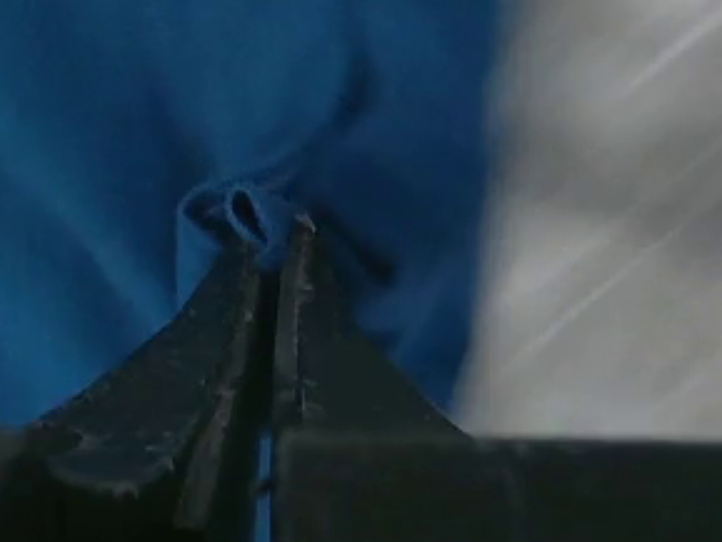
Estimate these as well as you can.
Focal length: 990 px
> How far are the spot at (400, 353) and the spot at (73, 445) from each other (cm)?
About 14.1 cm.
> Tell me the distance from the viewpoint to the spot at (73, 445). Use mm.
About 73 mm.
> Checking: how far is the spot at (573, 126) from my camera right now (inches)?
About 7.4 in.
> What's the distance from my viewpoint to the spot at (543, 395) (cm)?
About 22.0 cm.
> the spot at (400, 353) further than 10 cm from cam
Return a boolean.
True
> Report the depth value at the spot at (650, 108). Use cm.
About 18.5 cm.
